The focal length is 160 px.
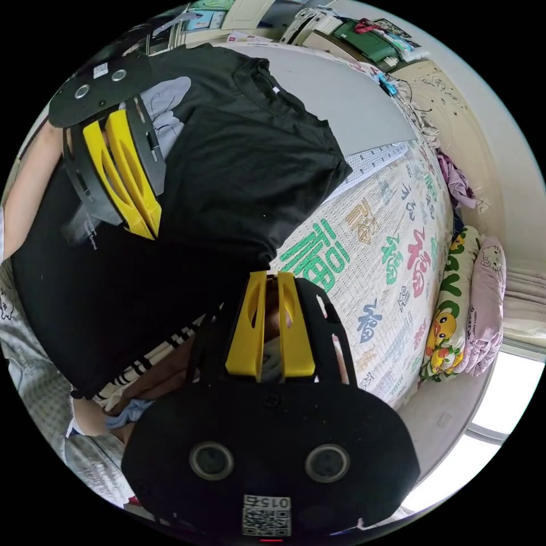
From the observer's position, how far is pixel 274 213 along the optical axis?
21.9 cm

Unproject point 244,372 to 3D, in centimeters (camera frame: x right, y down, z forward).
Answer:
(-1.1, 3.9, 5.8)

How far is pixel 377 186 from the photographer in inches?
13.09

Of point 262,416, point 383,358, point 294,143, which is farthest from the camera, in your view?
point 383,358

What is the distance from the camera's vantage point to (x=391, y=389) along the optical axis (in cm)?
52.6

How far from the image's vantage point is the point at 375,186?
330 millimetres

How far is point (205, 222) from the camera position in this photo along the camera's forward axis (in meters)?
0.193

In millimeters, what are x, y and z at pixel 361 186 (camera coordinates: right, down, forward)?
(215, -212, 310)

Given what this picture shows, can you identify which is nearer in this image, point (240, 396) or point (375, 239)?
point (240, 396)

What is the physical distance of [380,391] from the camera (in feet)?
1.540

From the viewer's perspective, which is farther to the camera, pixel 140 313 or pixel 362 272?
pixel 362 272

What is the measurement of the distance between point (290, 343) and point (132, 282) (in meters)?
0.230

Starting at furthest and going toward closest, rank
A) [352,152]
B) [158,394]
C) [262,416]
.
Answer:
[352,152], [158,394], [262,416]

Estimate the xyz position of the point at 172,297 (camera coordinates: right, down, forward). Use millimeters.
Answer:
(-136, 29, 196)

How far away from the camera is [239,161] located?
0.650 feet

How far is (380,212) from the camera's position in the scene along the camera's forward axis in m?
0.339

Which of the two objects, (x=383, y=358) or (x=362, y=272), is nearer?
(x=362, y=272)

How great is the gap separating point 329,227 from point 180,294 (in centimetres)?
27.8

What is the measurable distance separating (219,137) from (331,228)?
25.3 centimetres

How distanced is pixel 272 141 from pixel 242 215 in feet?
0.476

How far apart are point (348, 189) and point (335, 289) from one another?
22.0 centimetres

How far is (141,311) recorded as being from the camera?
0.182 m

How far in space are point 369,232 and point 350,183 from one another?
4.70 inches
